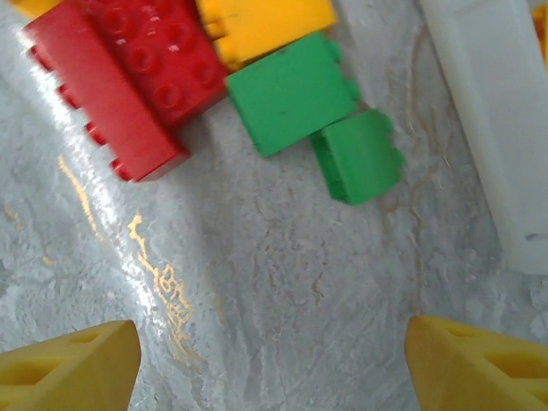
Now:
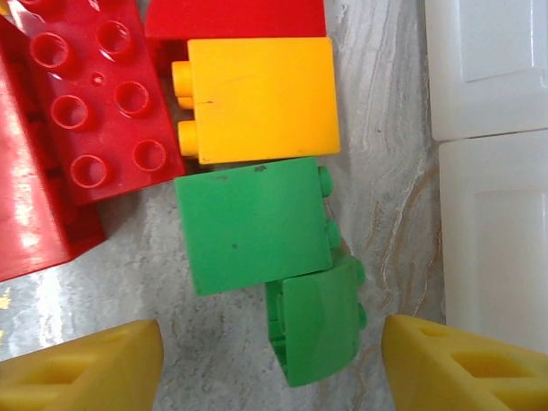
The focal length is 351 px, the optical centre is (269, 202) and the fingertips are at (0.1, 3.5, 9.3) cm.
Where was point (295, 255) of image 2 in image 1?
[327, 108]
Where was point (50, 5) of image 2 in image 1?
out of view
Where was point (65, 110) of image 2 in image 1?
[139, 58]
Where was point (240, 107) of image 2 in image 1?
[255, 11]
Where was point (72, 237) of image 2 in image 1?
[172, 143]
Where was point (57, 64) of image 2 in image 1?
[123, 29]
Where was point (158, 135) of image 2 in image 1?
[204, 57]
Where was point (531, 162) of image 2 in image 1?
out of view
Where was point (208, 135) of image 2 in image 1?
[239, 39]
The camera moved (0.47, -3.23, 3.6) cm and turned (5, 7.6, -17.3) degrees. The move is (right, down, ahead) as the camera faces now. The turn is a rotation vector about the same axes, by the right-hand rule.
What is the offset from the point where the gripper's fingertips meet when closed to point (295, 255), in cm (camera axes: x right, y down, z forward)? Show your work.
Match in image 1: (327, 108)
Lens distortion: small
Without the rotation = (327, 108) rotated by (-5, -7.6, 17.3) degrees = (300, 155)
Shift in y = 155 − 255 = -100 px
Pixels from centre = 155 − 202 = -47 px
Depth = (focal length × move down − pixels from centre × move ahead) / shift = (351 × (-3.23) − (-47) × 3.6) / (-100) = (-1133.73 − (-169.2)) / (-100) = -964.53 / (-100) = 9.6 cm
Right of the camera = (x − centre x) × depth / focal length = (295 − 269) × 9.6 / 351 = 0.7 cm
Down from the camera = (y − centre y) × depth / focal length = (255 − 202) × 9.6 / 351 = 1.4 cm
Offset = (right, down, depth) − fingertips = (0.7, 1.4, 9.6) − (0.1, 3.5, 9.3) = (0.6, -2.1, 0.3) cm
Between the fingers? maybe
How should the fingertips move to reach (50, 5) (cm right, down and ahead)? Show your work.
Match in image 1: out of view, so can't triangulate
Depth by eye ≈ 9.1 cm
Right of the camera = (x − centre x) × depth / focal length = (50 − 269) × 9.1 / 351 = -5.7 cm
Down from the camera = (y − centre y) × depth / focal length = (5 − 202) × 9.1 / 351 = -5.1 cm
Offset = (right, down, depth) − fingertips = (-5.7, -5.1, 9.1) − (0.1, 3.5, 9.3) = (-5.8, -8.6, -0.2) cm
Between the fingers? no
